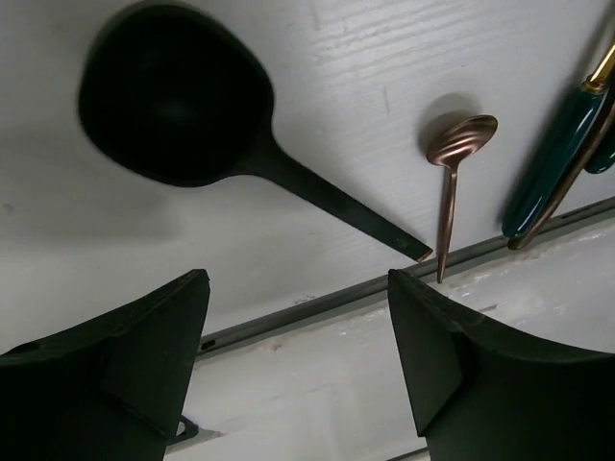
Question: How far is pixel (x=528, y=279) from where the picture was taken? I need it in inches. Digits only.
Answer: 10.1

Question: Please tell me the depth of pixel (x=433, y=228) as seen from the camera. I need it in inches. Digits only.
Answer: 7.8

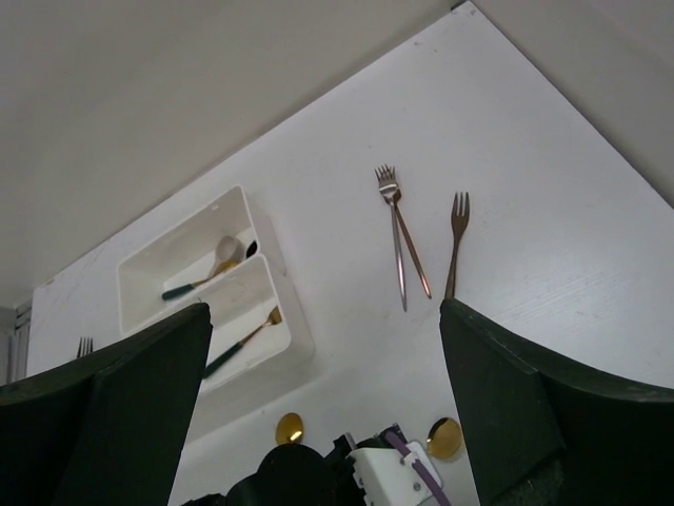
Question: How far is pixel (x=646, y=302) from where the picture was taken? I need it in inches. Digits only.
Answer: 17.1

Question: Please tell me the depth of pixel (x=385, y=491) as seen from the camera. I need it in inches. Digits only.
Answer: 12.2

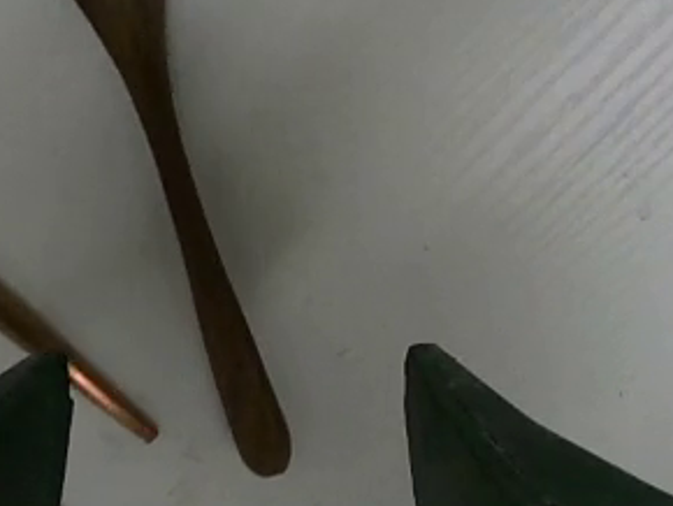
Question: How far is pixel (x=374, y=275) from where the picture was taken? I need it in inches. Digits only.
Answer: 7.5

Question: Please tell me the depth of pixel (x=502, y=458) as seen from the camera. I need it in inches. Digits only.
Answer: 3.7

